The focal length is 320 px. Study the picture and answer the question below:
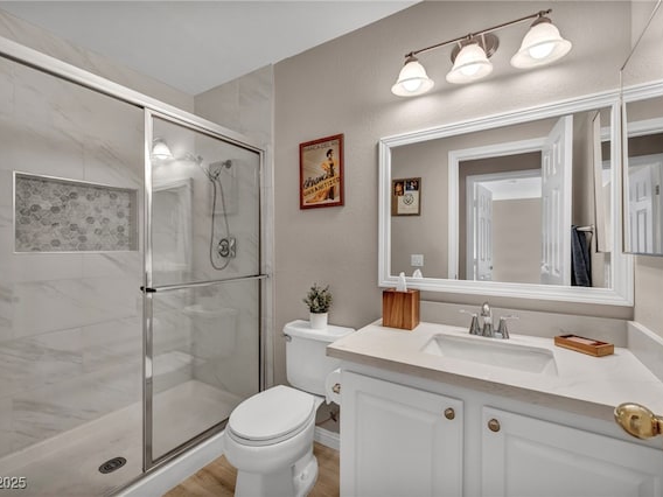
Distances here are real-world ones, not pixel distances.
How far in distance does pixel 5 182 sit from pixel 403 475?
2261mm

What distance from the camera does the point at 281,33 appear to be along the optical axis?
1812 mm

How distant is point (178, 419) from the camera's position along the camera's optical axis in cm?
178

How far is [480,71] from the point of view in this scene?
1.37 m

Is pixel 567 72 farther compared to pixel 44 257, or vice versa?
pixel 44 257

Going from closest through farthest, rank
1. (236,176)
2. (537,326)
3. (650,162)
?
(650,162), (537,326), (236,176)

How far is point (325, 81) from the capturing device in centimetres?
190

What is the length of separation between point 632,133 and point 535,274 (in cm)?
58

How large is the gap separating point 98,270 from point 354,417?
70.3 inches

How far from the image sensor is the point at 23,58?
1.11m

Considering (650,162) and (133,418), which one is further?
(133,418)

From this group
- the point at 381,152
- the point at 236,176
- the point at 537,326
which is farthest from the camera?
the point at 236,176

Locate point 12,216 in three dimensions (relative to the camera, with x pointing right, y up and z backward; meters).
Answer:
(-1.64, 0.16, -1.65)

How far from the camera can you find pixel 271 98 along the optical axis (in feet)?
7.00

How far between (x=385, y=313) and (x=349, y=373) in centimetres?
39

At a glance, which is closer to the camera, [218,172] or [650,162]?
[650,162]

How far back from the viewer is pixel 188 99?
8.34 ft

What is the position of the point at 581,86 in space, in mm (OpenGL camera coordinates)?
(978, 631, -1237)

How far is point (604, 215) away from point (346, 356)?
3.63 ft

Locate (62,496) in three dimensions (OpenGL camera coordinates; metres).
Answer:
(-1.24, -1.14, -1.48)

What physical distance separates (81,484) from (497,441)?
1.88 meters

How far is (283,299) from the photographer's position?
6.85ft

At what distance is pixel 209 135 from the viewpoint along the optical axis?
1.88 m
